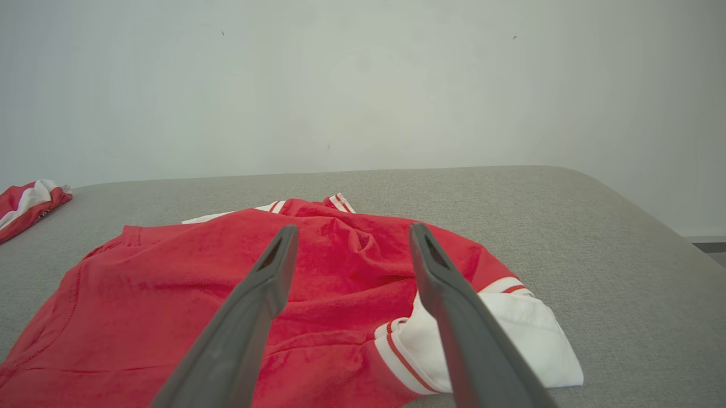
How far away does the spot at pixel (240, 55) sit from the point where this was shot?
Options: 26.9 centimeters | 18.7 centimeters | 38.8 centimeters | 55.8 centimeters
55.8 centimeters
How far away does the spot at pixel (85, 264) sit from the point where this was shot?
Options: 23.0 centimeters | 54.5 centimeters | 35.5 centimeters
23.0 centimeters
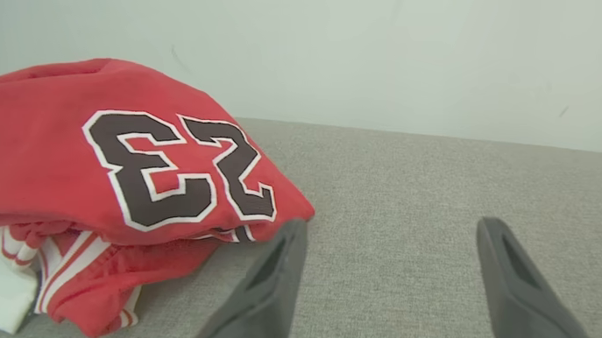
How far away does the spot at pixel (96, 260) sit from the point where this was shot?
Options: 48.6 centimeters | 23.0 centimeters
23.0 centimeters
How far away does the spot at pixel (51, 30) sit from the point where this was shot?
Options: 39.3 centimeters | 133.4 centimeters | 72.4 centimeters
72.4 centimeters
